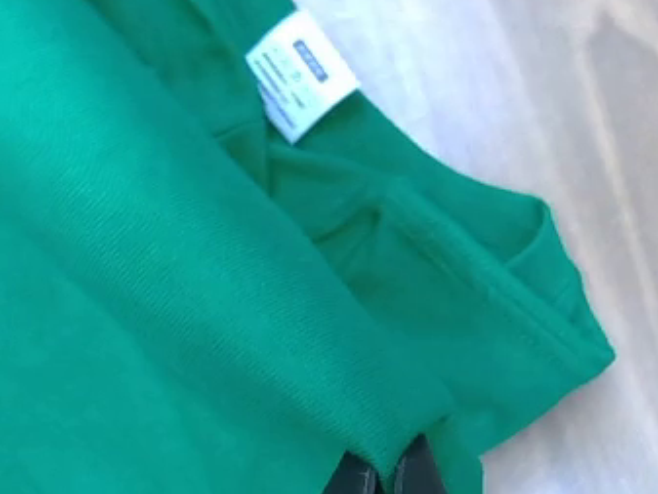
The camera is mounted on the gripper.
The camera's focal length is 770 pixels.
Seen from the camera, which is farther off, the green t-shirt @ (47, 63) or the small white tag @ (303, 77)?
the small white tag
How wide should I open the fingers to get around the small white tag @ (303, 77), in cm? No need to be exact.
3 cm
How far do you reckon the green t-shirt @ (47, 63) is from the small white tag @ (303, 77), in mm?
98 mm
